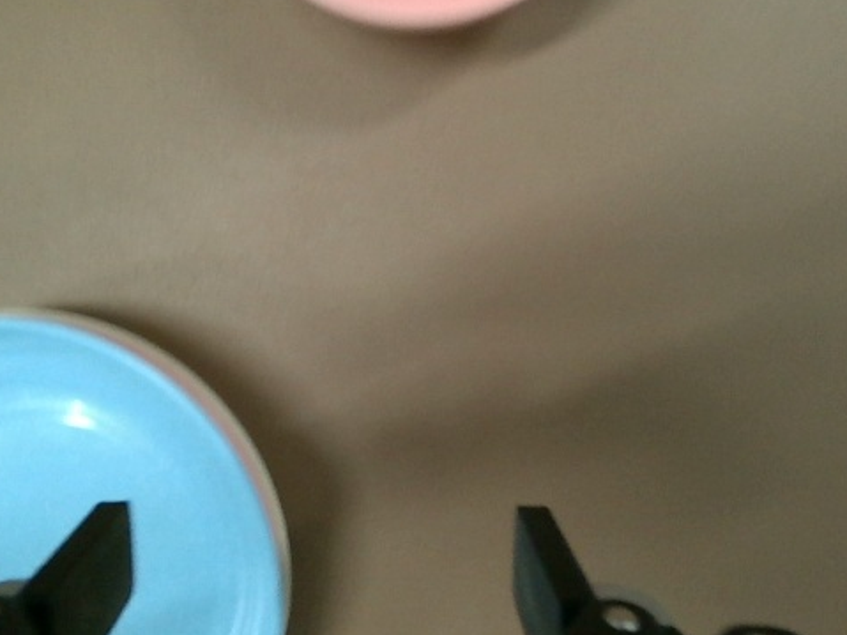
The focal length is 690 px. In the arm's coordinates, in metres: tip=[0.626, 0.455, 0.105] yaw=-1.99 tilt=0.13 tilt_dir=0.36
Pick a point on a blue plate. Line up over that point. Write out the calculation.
Blue plate: pixel (16, 504)
Spot straight below the gripper: (371, 420)
Gap right in the image ≈ -0.142 m
Gap up in the image ≈ -0.033 m
Image right, in the arm's axes = (cos(yaw), sin(yaw)) = (cos(-1.99), sin(-1.99)) = (-0.407, -0.913)
Image up, in the arm's axes = (-sin(yaw), cos(yaw)) = (0.913, -0.407)
Move = gap right × image right + gap up × image up = -0.142 × (-0.407, -0.913) + (-0.033) × (0.913, -0.407) = (0.028, 0.143) m
New position = tip + move = (0.626, 0.455) + (0.028, 0.143) = (0.654, 0.598) m
Length of the move = √(0.028² + 0.143²) = 0.146 m
Lined up before the move (within 0.02 m)? 0.146 ≥ 0.02, so no
